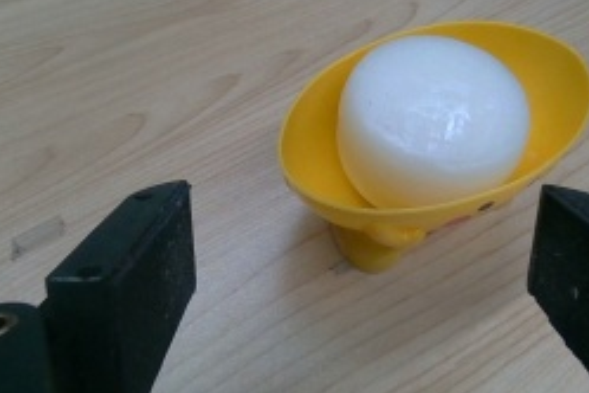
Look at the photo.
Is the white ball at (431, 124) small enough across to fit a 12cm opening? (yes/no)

Yes

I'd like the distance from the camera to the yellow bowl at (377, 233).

Approx. 16.9cm

